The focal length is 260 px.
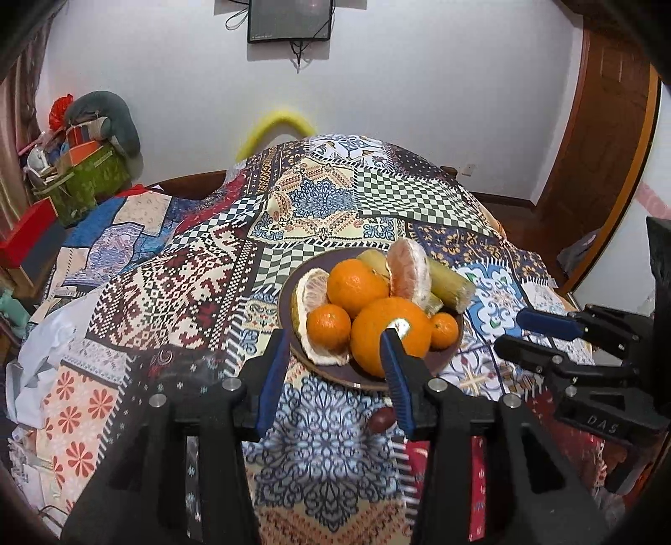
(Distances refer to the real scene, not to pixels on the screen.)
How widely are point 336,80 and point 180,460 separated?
1463 millimetres

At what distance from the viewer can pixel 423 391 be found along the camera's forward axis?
0.073 metres

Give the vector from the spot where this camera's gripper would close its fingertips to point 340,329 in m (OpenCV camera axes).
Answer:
(0.004, 0.012, 0.069)

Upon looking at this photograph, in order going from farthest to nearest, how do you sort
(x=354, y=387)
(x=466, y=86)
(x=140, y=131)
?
(x=466, y=86)
(x=140, y=131)
(x=354, y=387)

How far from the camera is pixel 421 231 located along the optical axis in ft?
1.305

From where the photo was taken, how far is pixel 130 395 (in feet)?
0.592

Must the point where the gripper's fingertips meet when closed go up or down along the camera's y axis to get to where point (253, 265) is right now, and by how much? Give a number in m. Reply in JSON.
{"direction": "up", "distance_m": 0.041}

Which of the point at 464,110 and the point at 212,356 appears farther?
the point at 464,110

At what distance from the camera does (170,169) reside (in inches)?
48.66

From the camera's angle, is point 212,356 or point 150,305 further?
point 150,305

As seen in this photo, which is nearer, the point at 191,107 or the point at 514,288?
the point at 514,288

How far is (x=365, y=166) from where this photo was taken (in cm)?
53.3

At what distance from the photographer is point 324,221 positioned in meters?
0.393

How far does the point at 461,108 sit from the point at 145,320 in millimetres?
1762

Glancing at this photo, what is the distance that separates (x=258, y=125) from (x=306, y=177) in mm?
1007

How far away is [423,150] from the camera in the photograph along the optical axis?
1.443 meters

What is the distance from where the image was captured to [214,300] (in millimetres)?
257

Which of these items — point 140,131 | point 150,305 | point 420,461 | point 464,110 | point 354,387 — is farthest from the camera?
point 464,110

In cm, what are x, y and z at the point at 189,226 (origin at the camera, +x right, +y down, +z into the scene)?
(-29.7, -9.0, 45.9)

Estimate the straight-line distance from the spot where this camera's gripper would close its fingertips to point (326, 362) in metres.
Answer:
0.087

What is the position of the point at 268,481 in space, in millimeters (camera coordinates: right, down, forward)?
(-49, 154, 136)

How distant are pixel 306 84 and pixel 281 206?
1.079m

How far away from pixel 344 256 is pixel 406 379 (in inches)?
9.77

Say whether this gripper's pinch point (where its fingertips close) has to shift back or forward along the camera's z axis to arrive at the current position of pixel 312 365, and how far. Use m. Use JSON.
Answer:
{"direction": "forward", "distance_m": 0.072}

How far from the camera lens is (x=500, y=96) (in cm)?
114.6

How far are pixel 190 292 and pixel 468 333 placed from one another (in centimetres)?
30.9

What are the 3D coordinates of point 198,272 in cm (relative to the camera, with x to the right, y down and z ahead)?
(-16.0, 0.3, 27.2)
